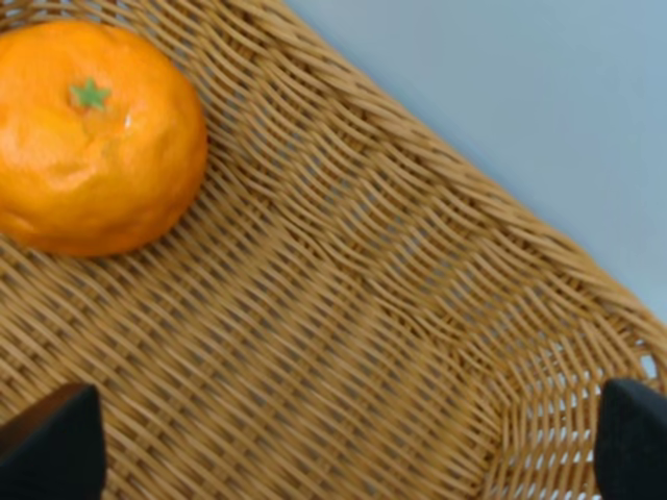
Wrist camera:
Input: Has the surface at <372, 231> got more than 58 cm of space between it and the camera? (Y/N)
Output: N
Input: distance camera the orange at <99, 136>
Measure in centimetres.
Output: Looks like 18 cm.
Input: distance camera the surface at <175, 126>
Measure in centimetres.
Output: That's 19 cm.
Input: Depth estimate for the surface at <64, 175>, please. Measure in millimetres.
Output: The depth is 179 mm.
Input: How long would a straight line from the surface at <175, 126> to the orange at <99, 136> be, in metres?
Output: Estimated: 0.02 m.
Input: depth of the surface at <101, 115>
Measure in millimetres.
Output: Maybe 185 mm.
